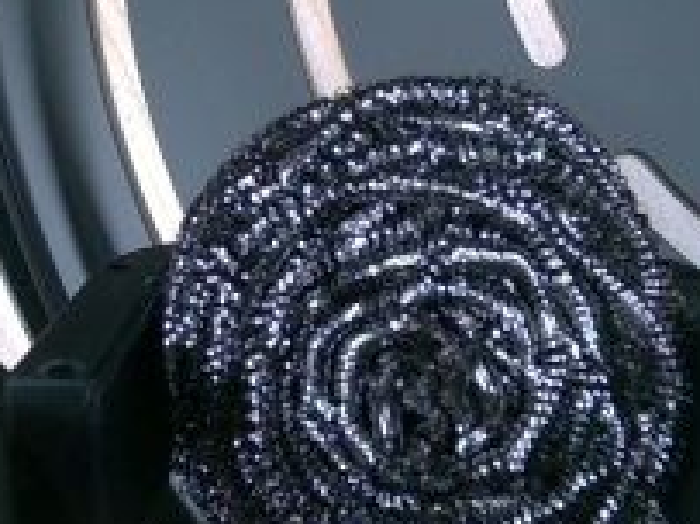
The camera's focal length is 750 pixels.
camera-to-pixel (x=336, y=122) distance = 6.6 cm
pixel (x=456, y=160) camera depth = 6.4 cm
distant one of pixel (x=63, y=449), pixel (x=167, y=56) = pixel (x=167, y=56)
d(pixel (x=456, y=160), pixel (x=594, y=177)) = 1.2 cm
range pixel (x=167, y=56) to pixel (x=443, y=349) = 10.7 cm
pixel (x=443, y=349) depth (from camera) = 6.2 cm
